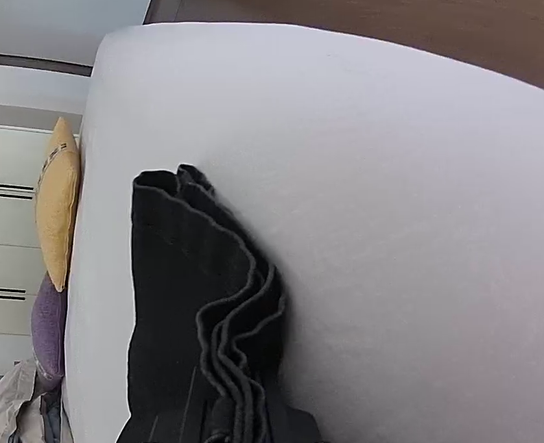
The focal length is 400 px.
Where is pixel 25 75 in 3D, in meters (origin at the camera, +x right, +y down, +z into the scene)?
(-1.514, -0.991, 2.050)

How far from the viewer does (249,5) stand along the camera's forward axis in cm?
150.9

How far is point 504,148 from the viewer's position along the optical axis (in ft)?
0.31

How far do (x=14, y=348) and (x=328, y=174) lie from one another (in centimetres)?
267.5

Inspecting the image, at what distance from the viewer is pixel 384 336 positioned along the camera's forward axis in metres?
0.12

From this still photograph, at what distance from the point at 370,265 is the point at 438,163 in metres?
0.04

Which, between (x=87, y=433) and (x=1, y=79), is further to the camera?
(x=1, y=79)

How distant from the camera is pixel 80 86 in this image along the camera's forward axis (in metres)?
2.23

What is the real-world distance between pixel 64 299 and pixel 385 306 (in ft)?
3.80

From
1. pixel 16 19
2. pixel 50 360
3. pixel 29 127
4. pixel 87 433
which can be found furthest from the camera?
pixel 16 19

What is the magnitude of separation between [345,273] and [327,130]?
6.0 cm

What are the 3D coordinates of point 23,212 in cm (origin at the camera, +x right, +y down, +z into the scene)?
(-140.7, -9.3, 194.7)

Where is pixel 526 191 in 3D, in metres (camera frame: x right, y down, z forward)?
(0.066, -0.010, 0.088)

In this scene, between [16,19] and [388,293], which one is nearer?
[388,293]

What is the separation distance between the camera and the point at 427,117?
0.12m

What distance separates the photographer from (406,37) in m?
0.82

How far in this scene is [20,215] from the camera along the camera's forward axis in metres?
1.95

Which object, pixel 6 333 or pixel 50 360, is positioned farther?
pixel 6 333

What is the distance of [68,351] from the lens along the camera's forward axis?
967 mm

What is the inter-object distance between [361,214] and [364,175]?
0.01 meters

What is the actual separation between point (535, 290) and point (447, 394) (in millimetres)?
38

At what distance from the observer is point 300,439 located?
84mm

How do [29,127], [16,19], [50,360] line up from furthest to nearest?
1. [16,19]
2. [29,127]
3. [50,360]
